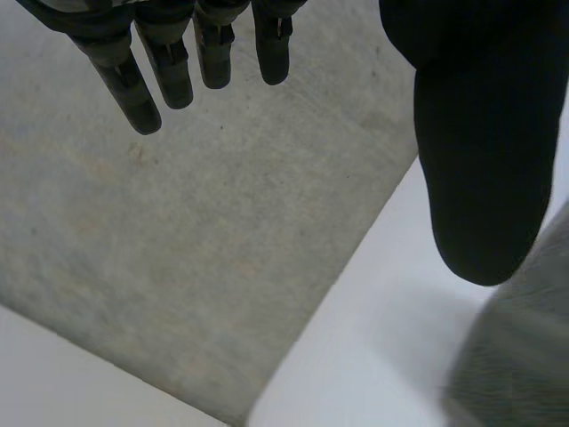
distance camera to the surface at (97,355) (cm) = 58.0
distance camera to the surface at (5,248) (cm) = 54.8
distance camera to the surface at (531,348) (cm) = 26.2
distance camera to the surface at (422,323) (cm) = 38.1
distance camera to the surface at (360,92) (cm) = 61.9
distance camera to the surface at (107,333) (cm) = 58.5
